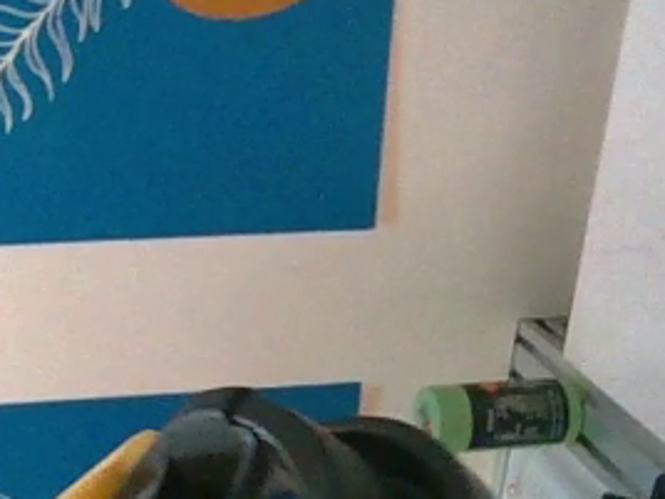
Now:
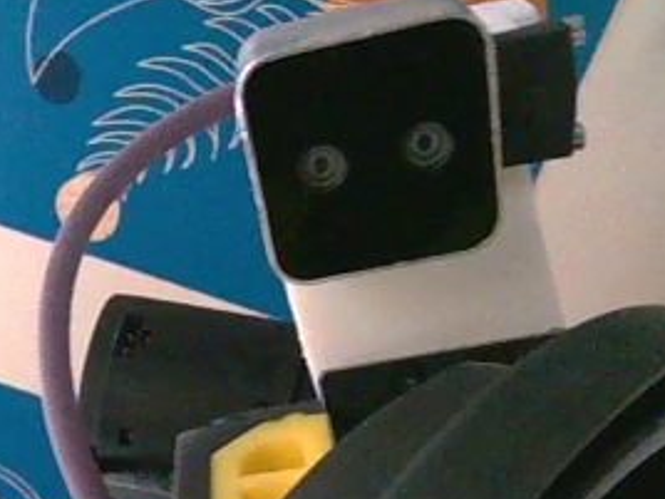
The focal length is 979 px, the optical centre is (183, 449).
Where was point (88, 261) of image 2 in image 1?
out of view
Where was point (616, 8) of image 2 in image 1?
out of view
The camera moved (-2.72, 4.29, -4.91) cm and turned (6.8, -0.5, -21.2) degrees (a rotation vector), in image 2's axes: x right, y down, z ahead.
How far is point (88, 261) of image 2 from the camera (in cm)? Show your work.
In image 1: out of view, so can't triangulate
Depth: about 74.1 cm
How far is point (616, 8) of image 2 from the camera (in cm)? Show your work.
In image 1: out of view, so can't triangulate
Depth: about 66.6 cm
